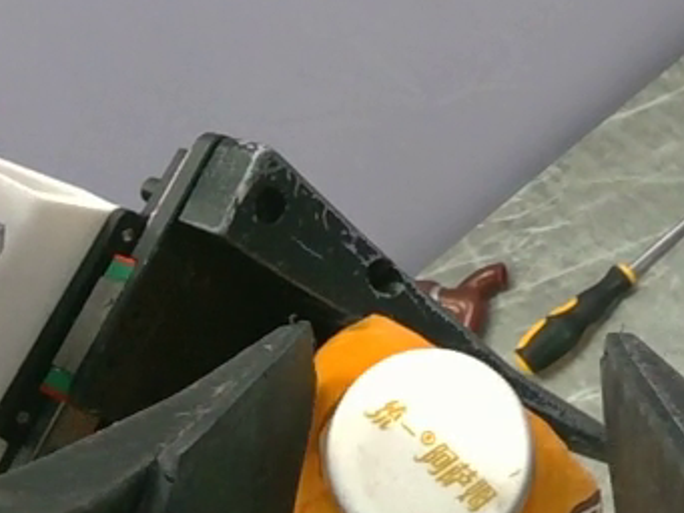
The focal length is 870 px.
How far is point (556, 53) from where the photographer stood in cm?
66.8

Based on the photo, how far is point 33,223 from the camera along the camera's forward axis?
17.1 cm

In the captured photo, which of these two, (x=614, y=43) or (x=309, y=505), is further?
(x=614, y=43)

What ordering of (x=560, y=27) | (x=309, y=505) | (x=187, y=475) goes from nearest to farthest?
(x=187, y=475) → (x=309, y=505) → (x=560, y=27)

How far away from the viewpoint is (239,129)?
1.998ft

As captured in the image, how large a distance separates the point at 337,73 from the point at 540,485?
496mm

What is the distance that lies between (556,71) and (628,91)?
0.082 metres

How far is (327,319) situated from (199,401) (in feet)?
0.271

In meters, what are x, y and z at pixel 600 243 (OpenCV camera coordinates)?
(0.194, -0.010, 0.634)

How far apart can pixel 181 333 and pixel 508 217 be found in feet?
1.777

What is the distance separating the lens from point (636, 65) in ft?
2.303

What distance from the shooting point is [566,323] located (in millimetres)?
587

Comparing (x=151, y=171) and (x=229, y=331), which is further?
(x=151, y=171)

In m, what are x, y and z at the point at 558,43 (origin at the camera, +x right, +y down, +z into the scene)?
(0.170, -0.168, 0.663)

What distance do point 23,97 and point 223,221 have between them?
41.7cm

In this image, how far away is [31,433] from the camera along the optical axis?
0.587 feet

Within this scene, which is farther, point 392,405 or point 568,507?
point 568,507

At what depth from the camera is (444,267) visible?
2.326ft

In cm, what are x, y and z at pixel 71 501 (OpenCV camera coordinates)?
(-2.3, 2.1, 8.0)

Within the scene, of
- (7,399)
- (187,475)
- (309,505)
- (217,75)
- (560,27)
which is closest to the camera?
(187,475)

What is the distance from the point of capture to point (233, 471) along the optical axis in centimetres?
11.0

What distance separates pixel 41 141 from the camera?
56.7cm

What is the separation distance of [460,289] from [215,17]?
261mm
